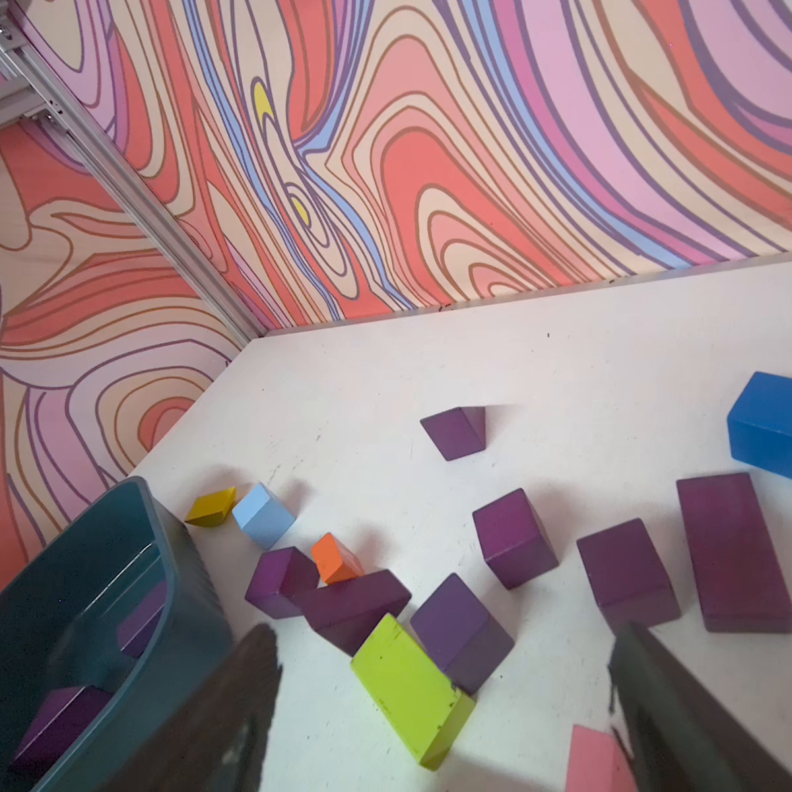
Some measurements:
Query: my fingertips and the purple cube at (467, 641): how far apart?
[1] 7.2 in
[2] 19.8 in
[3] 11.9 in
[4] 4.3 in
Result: [4] 4.3 in
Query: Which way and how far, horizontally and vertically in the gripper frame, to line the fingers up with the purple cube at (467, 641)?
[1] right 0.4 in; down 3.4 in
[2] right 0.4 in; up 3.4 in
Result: [1] right 0.4 in; down 3.4 in
